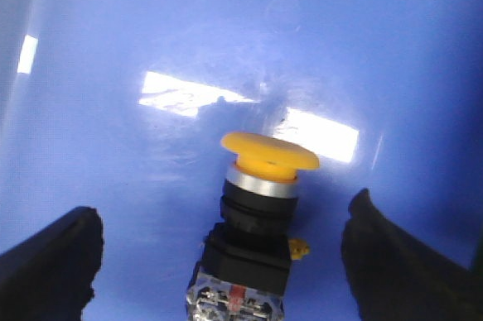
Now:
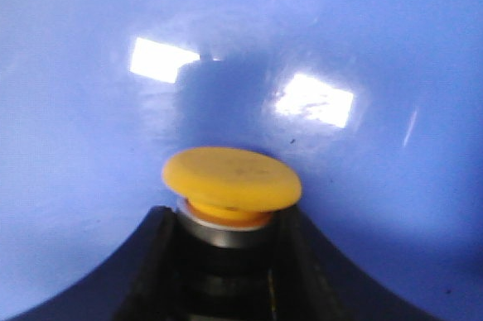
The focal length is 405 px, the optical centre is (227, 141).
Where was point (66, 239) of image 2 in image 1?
[107, 197]
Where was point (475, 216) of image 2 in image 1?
[429, 178]
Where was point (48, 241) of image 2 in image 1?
[92, 199]
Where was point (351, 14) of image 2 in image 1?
[328, 23]
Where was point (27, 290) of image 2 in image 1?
hidden
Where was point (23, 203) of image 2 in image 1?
[74, 169]
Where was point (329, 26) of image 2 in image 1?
[311, 33]
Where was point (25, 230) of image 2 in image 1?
[74, 190]
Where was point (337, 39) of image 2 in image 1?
[317, 42]
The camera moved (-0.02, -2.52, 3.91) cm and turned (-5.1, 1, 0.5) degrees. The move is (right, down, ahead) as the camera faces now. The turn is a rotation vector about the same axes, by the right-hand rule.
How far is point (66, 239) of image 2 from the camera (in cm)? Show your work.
Match in image 1: (107, 197)
Lens distortion: small
With the camera's turn undone = (107, 197) rotated by (5.1, -1, -0.5) degrees = (101, 162)
Shift in y = 162 - 239 = -77 px
Pixels from centre = 162 - 141 = 21 px
Depth = (focal length × move down - pixels from centre × move ahead) / shift = (405 × (-2.52) - 21 × 3.91) / (-77) = (-1020.6 - 82.11) / (-77) = -1102.71 / (-77) = 14.3 cm
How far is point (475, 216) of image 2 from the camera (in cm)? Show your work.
Match in image 1: (429, 178)
Lens distortion: small
With the camera's turn undone = (429, 178) rotated by (5.1, -1, -0.5) degrees = (420, 140)
Shift in y = 140 - 216 = -76 px
Pixels from centre = 140 - 141 = -1 px
Depth = (focal length × move down - pixels from centre × move ahead) / shift = (405 × (-2.52) - (-1) × 3.91) / (-76) = (-1020.6 - (-3.91)) / (-76) = -1016.69 / (-76) = 13.4 cm
